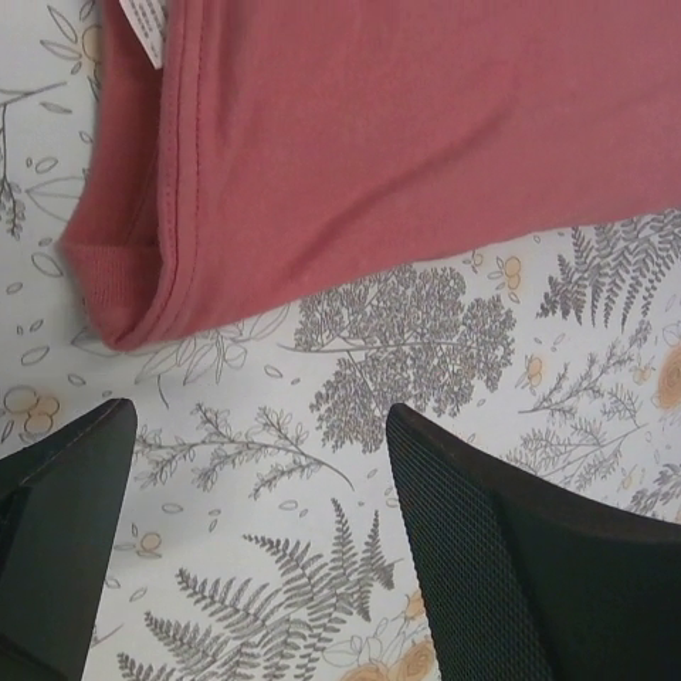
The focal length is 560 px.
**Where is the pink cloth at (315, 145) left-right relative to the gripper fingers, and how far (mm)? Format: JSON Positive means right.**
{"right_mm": 19}

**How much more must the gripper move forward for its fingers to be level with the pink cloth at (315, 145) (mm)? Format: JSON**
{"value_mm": 86}

